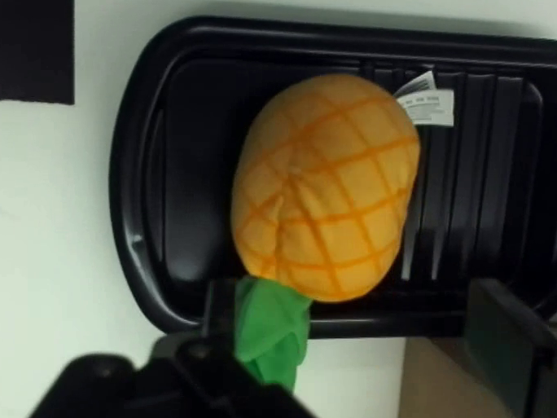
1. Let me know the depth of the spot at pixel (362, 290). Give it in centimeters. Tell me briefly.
Estimated at 26.1 centimeters.
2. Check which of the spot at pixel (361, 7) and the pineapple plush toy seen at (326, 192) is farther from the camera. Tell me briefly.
The spot at pixel (361, 7), it's more distant.
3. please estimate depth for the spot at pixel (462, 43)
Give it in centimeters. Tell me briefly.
It's about 30.0 centimeters away.
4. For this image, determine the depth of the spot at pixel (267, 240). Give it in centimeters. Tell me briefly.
25.7 centimeters, roughly.
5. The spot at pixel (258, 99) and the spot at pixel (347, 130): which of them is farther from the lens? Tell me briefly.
The farther one is the spot at pixel (258, 99).
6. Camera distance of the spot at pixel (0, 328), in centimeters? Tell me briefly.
Around 29.9 centimeters.
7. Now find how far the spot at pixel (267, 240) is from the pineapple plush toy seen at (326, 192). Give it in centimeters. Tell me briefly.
Roughly 3.3 centimeters.
